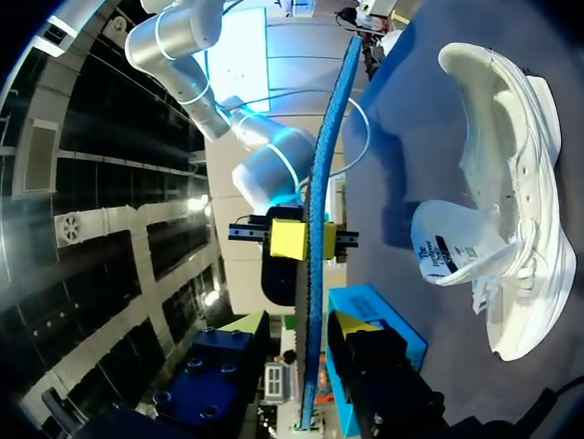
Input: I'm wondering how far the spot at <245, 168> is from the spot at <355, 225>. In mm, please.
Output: 555 millimeters.
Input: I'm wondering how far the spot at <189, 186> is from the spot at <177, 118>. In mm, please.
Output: 2146 millimeters.
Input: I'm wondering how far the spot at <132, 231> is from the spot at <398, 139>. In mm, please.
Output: 5039 millimeters.
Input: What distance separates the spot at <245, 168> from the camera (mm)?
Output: 373 millimeters.
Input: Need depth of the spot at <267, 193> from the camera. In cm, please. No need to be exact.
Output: 38 centimeters.
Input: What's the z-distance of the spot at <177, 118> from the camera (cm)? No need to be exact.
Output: 498 centimeters.
